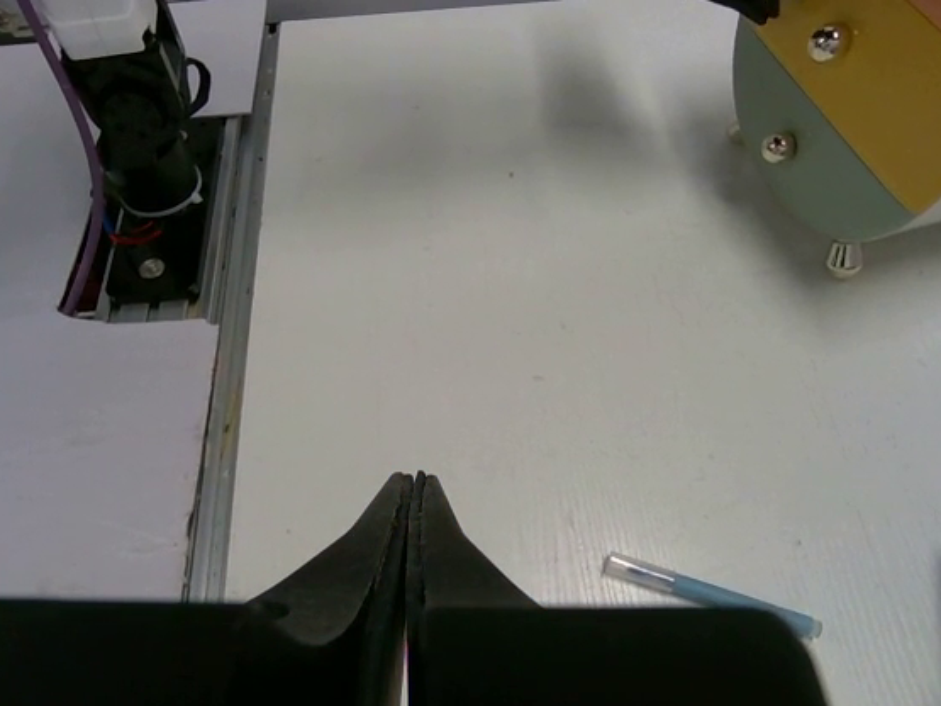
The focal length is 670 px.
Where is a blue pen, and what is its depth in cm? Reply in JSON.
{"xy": [621, 567], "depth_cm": 38.7}
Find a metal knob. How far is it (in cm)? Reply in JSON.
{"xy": [828, 41], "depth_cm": 39.8}
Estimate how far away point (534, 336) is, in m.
0.471
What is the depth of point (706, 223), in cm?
51.7
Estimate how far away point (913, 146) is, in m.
0.372
